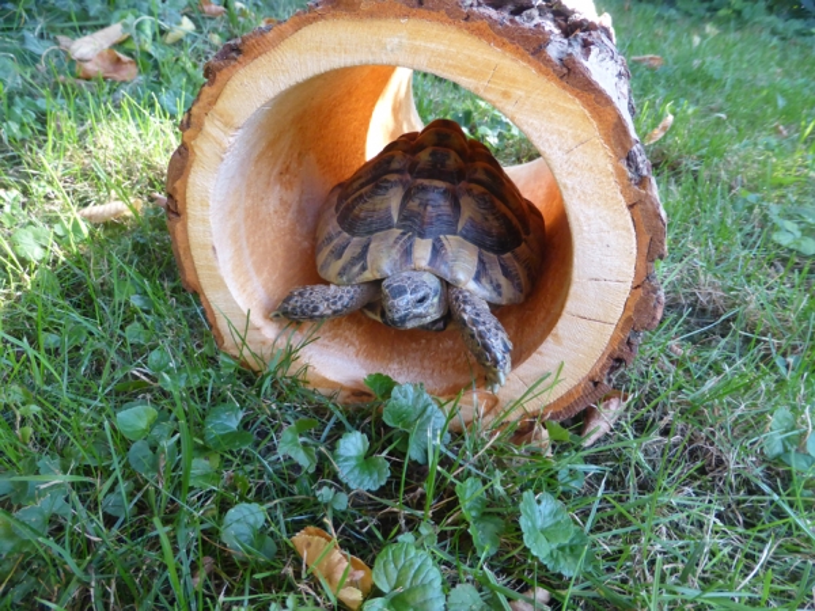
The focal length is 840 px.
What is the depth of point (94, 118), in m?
0.553
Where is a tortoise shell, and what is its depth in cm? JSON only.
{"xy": [433, 217], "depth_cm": 43.4}
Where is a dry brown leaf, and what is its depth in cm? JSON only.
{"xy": [93, 42], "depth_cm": 62.5}
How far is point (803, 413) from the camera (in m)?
0.400
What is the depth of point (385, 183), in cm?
44.9
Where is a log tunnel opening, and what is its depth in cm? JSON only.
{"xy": [295, 198], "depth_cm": 47.4}
